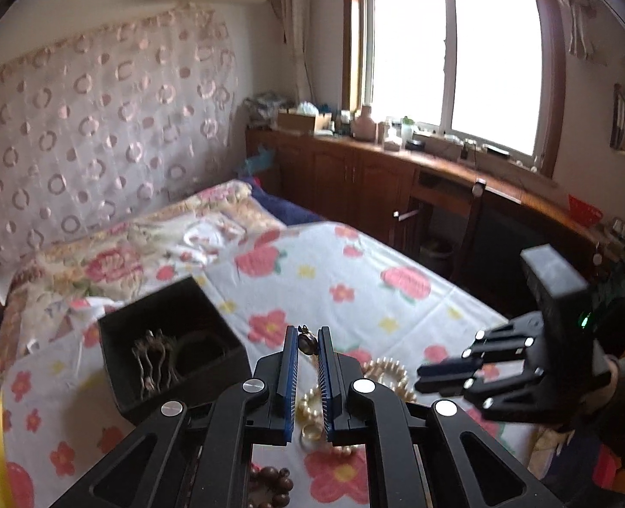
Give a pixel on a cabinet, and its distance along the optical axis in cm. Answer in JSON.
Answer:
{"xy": [352, 178], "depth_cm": 151.8}

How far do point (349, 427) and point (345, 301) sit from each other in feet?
0.906

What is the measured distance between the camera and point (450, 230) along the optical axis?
1.532 metres

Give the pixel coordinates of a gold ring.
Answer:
(311, 433)

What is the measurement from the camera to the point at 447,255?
4.659 ft

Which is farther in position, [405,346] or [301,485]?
[405,346]

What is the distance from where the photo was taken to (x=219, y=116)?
71.78 inches

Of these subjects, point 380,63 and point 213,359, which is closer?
point 213,359

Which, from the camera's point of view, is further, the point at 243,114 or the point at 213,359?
the point at 243,114

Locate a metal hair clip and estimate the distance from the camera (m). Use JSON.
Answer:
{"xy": [151, 359], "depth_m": 0.237}

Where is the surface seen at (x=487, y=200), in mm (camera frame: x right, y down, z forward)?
(489, -156, 615)

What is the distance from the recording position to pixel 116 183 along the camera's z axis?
58.62 inches

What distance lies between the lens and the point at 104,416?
0.171 meters

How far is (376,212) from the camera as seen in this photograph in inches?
58.45

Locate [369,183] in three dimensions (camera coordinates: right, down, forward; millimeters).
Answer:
(324, -402, 1450)

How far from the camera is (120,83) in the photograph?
1160 millimetres

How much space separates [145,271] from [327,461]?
2.850 feet

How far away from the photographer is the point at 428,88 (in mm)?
1412

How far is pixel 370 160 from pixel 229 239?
2.913ft

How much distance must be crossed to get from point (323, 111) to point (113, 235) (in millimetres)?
1654
